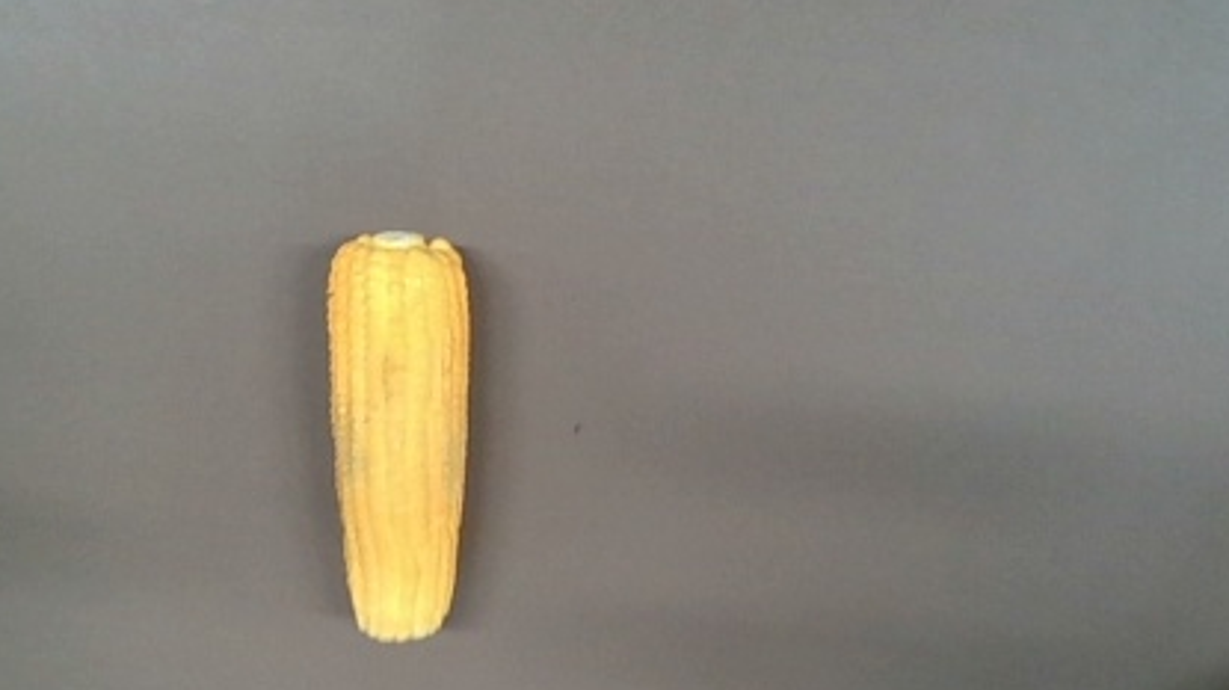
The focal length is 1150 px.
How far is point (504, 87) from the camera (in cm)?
42.3
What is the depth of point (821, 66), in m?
0.417
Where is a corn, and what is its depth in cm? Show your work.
Position in the image: (401, 291)
Edges: (399, 232), (399, 641)
Apparent span = 641 − 232 = 409 px
True span ≈ 15.6 cm
Distance from the camera = focal length × true span ÷ apparent span = 1150 × 15.6 ÷ 409 = 43.9 cm
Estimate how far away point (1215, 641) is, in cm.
47.3
